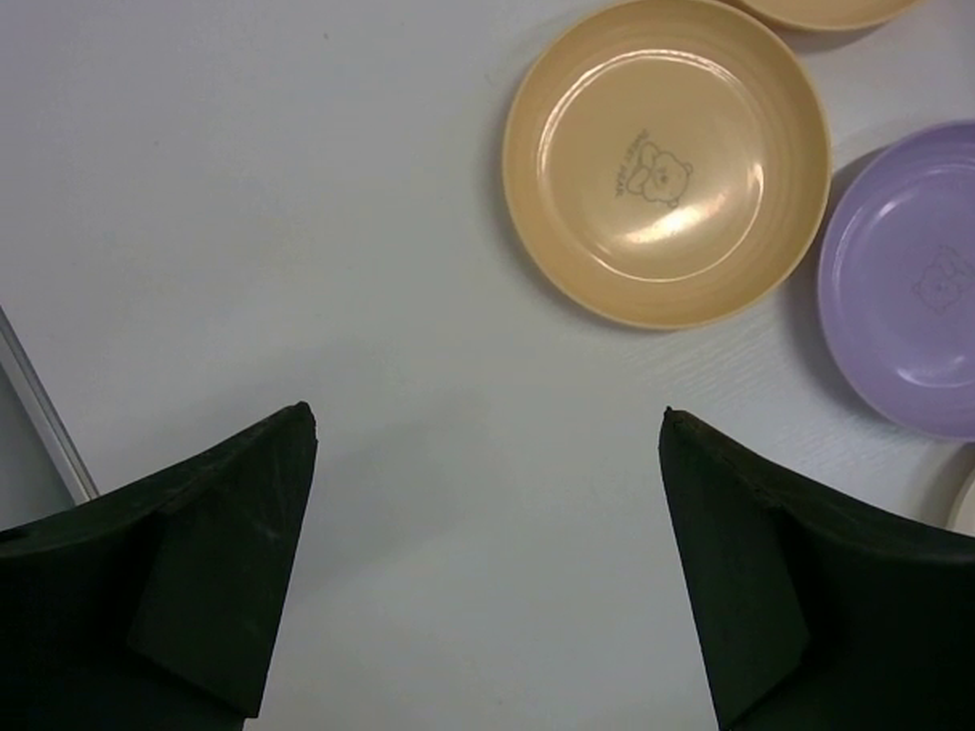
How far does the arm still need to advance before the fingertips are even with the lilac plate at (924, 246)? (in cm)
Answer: 22.4
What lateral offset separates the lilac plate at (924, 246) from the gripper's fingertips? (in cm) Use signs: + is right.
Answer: +26.9
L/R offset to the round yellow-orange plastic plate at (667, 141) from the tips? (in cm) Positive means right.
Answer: +10.2
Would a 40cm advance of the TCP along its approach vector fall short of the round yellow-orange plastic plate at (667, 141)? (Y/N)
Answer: N
